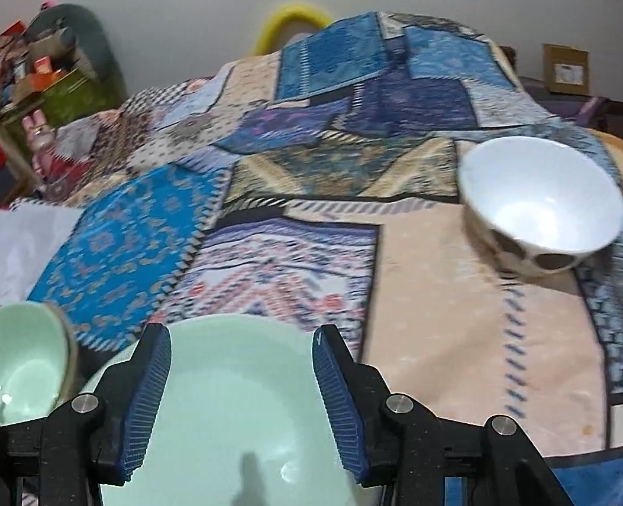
depth of pixel (496, 32)
Report lengths in mm. Use a full sentence.
Pixel (496, 32) has a depth from the camera of 1231 mm.
How far into the scene is pixel (32, 435), counting from the camera? Report lengths in mm. Use a full sentence.
The estimated depth of pixel (32, 435) from the camera is 56 mm.
How far is pixel (131, 257) from where the picture was taken? Report lengths in mm. Use a full sentence.
The picture puts pixel (131, 257) at a depth of 343 mm.
Measure how far pixel (77, 380) and pixel (220, 145) are from each other. Report lengths in mm. Use a full sentence.
Measured point to point, pixel (77, 380) and pixel (220, 145) are 345 mm apart.
In this picture, how far from the camera is pixel (220, 145)? Report lengths in mm. Use a full sentence.
The depth of pixel (220, 145) is 457 mm.
how far away is pixel (277, 8) from the camera in this shot
Report lengths in mm. Use a full sentence.
In camera coordinates, pixel (277, 8) has a depth of 1279 mm.
Who's farther from the camera here, pixel (77, 380) or pixel (439, 246)? Use a full sentence.
Seen from the camera, of pixel (77, 380) and pixel (439, 246) the further one is pixel (439, 246).
